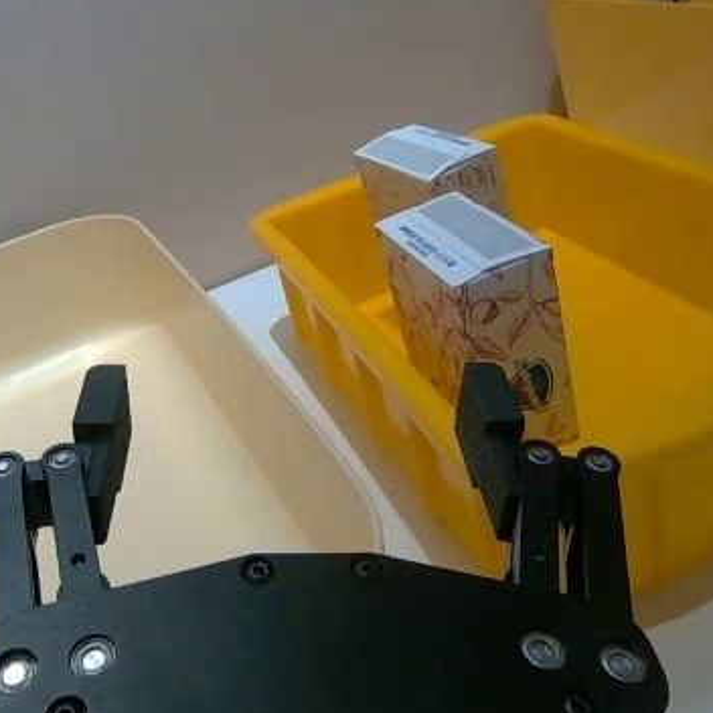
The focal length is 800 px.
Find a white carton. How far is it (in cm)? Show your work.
Location: (416, 165)
Edge pixels: (360, 175), (498, 166)
Size in the image = √((498 − 360)² + (175 − 166)²) = 138 px
Physical size ≈ 6.4 cm
Distance = focal length × physical size ÷ size in the image = 800 × 6.4 ÷ 138 = 37.1 cm
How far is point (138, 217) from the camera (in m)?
0.488
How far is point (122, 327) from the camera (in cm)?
47.1
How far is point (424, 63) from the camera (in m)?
0.524
